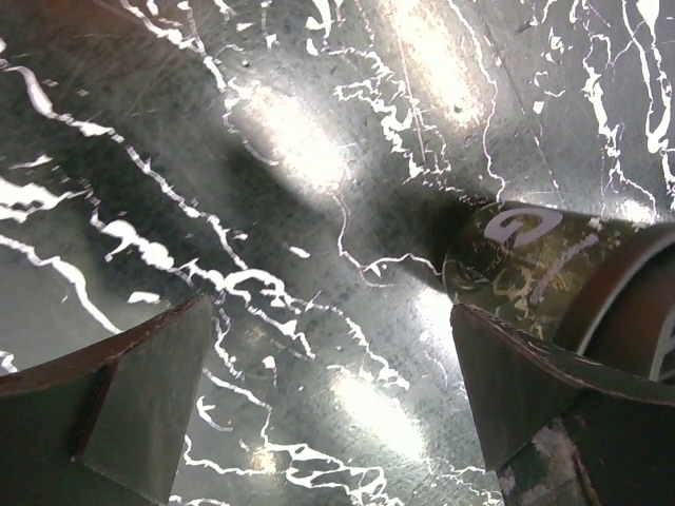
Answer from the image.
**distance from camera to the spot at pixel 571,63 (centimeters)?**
20.8 cm.

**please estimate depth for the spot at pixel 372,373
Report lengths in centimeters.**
23.4 cm.

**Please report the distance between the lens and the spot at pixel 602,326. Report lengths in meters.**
0.127 m.

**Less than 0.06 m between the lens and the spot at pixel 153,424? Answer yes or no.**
No.

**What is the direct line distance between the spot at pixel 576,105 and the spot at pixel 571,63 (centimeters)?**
2.3 cm.

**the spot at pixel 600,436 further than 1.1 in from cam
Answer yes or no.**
Yes.

